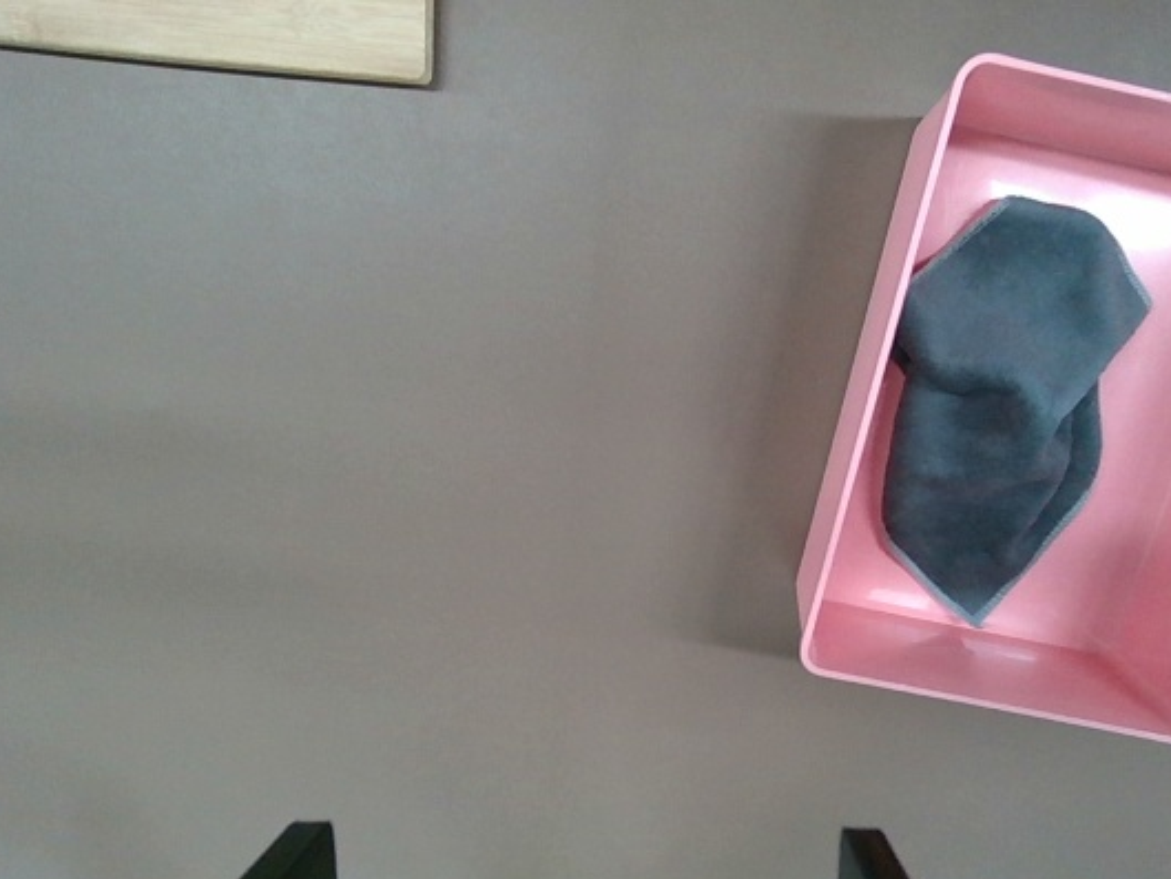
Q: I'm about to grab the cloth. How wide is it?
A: About 129 mm
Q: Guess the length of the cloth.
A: About 245 mm
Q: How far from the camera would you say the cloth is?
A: About 497 mm
